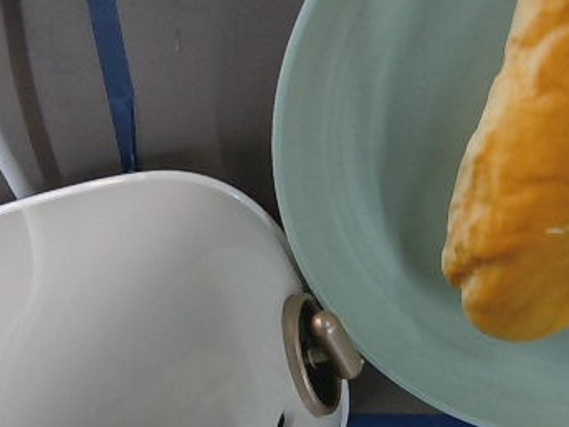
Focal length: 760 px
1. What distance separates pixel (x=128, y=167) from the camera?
~282 millimetres
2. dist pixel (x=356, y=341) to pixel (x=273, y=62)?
~97 millimetres
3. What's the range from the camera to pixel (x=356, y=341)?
~254 millimetres
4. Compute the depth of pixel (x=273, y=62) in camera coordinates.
~255 millimetres
